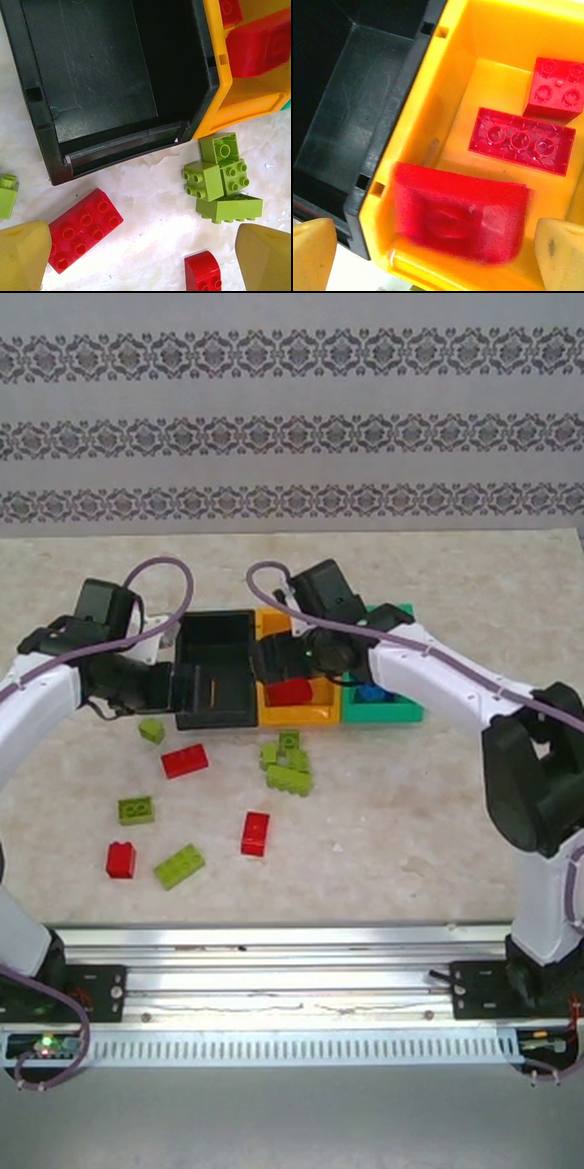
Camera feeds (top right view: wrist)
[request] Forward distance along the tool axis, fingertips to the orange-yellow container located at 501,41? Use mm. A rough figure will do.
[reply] Approximately 117 mm.
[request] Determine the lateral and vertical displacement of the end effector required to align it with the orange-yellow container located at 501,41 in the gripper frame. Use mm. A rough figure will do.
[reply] Right: 45 mm and up: 49 mm.
